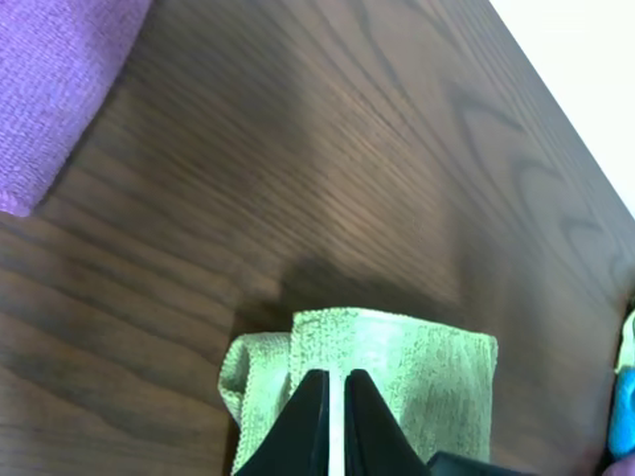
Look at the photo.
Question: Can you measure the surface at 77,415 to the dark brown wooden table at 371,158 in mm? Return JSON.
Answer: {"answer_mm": 185}

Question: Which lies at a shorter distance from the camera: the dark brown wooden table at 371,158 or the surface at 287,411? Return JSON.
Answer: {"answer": "surface at 287,411"}

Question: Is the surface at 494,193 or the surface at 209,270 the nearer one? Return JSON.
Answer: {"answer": "surface at 209,270"}

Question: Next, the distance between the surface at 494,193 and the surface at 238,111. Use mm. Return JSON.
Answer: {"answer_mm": 222}

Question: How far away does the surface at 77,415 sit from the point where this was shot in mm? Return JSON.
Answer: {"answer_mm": 155}

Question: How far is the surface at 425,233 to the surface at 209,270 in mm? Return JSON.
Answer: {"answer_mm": 149}

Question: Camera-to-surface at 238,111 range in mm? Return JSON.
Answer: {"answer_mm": 196}

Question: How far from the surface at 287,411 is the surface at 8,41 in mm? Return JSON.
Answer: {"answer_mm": 126}

